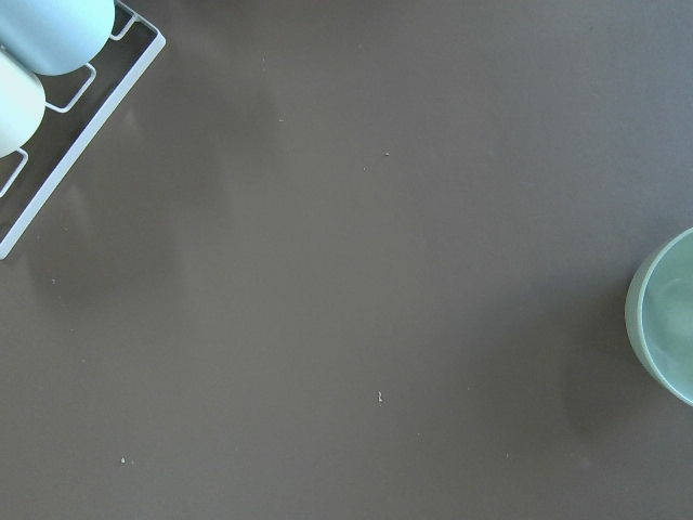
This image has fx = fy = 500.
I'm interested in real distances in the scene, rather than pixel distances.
Find the distance between point (x=397, y=185) and point (x=576, y=61). Use a full sentence.
distance from point (x=397, y=185) to point (x=576, y=61) is roughly 175 mm
Find the distance between point (x=437, y=371) and point (x=612, y=472). Use a full sentence.
distance from point (x=437, y=371) to point (x=612, y=472) is roughly 154 mm
Find the distance between point (x=499, y=59) and point (x=468, y=294). Use a full sentence.
distance from point (x=499, y=59) to point (x=468, y=294) is roughly 190 mm
Say the depth of point (x=468, y=294). Use a full sentence.
The depth of point (x=468, y=294) is 395 mm.
I'd like the distance from the camera to point (x=576, y=61). Use a full sentence.
The camera sees point (x=576, y=61) at a depth of 403 mm.
What's the camera's distance to point (x=612, y=472)? Use a full sentence.
The image puts point (x=612, y=472) at a depth of 385 mm.
Where along the depth axis is point (x=397, y=185), counting from the camera? Use a full sentence.
The range from the camera to point (x=397, y=185) is 400 mm.
Can you tell how far point (x=499, y=59) is from the camera? Use a full sentence.
Measured from the camera, point (x=499, y=59) is 404 mm away.
